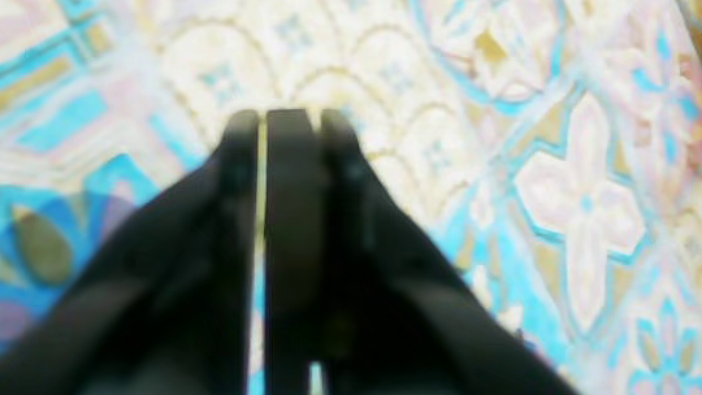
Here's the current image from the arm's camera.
Q1. pixel (89, 125) vs pixel (443, 283), which is further away
1) pixel (443, 283)
2) pixel (89, 125)
A1. 2

Q2. How far away does pixel (285, 335) sit from the point where this was shot?
1) 18.2 cm
2) 9.6 cm
A2. 2

Q3. what is the distance from camera to pixel (577, 272) minus the distance to pixel (17, 238)
1) 27.0 cm
2) 6.2 cm
3) 12.9 cm
A3. 3

Q4. How far would I have to move to get from pixel (17, 238) to pixel (577, 272) in a straight line?
1) 11.0 cm
2) 6.2 cm
3) 3.5 cm
4) 19.7 cm
A4. 4

Q5. Say how much deeper pixel (442, 47) sits than pixel (22, 255).
1) 5.3 cm
2) 9.6 cm
3) 2.9 cm
4) 17.4 cm
A5. 2

